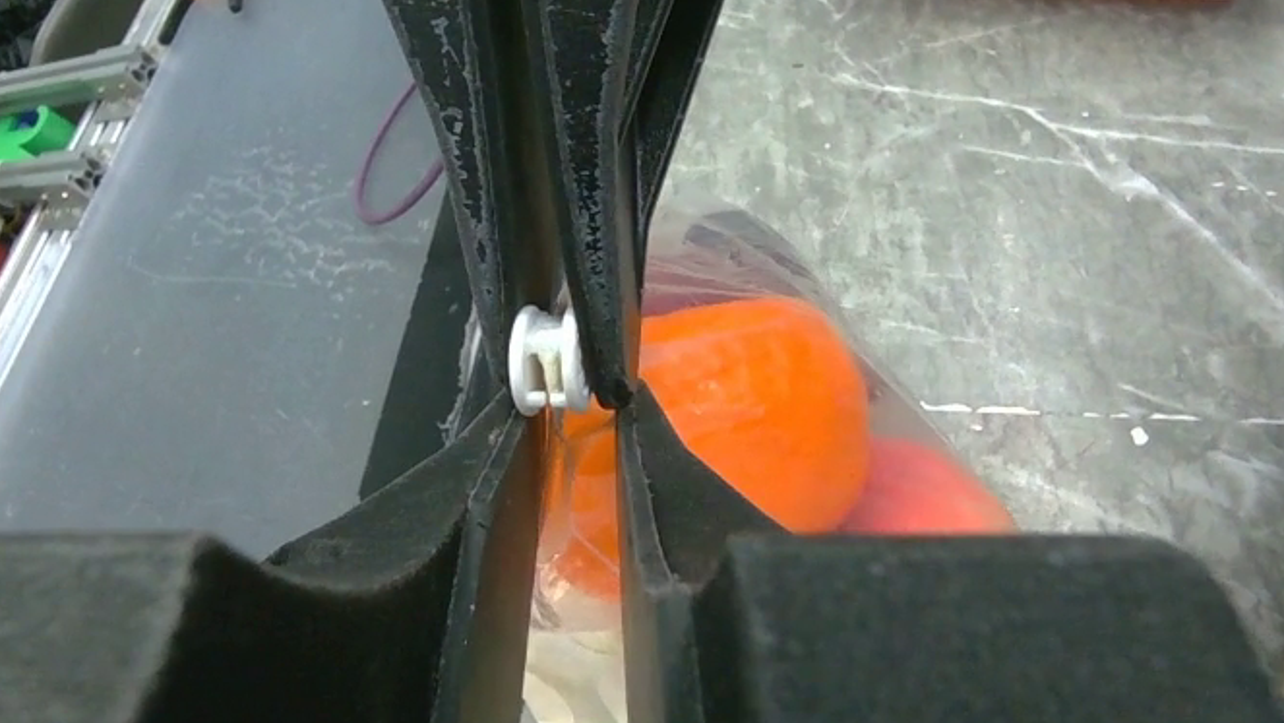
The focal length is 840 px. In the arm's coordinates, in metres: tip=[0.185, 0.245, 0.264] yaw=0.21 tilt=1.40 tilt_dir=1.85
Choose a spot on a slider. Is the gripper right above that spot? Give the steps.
Slider: at (545, 361)
Going straight down, the gripper lands at: (577, 396)
Error right in the picture ≈ 0.009 m (as if seen from straight overhead; perspective puts the point's pixel left of the landing spot)
Error up in the picture ≈ -0.008 m (as if seen from straight overhead; perspective puts the point's pixel above the landing spot)
Picture right, in the arm's axes = (cos(yaw), sin(yaw)) = (cos(0.21), sin(0.21)) = (0.978, 0.208)
Picture up, in the arm's axes = (-sin(yaw), cos(yaw)) = (-0.208, 0.978)
Move = error right × picture right + error up × picture up = 0.009 × (0.978, 0.208) + (-0.008) × (-0.208, 0.978) = (0.010, -0.006) m
Target = tip + move = (0.185, 0.245) + (0.010, -0.006) = (0.195, 0.239) m
Length of the move = √(0.010² + (-0.006)²) = 0.012 m
Lined up (within 0.02 m)? 0.012 < 0.02, so yes
